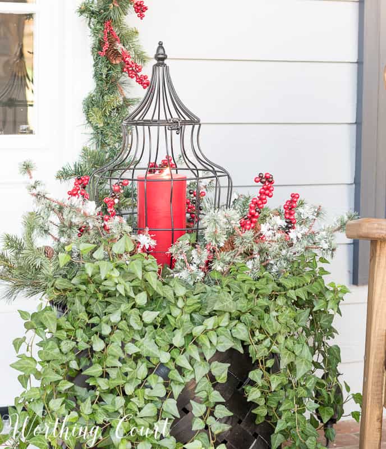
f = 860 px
So how long's the red pillar candle at pixel column 162, row 209?
A) 16 cm
B) 10 cm
C) 25 cm
Answer: A)
So how long's the black metal lantern at pixel column 159, row 145?
A) 15 cm
B) 39 cm
C) 25 cm
Answer: B)
So how long's the red berry sprig at pixel column 125, row 56?
A) 23 cm
B) 14 cm
C) 9 cm
D) 38 cm
Answer: B)
Width across the black metal lantern at pixel column 159, row 145, please.
A) 9 cm
B) 14 cm
C) 5 cm
D) 22 cm
Answer: D)
Does the red pillar candle at pixel column 162, row 209 have a width larger than 20 cm?
A) Yes
B) No
Answer: B)
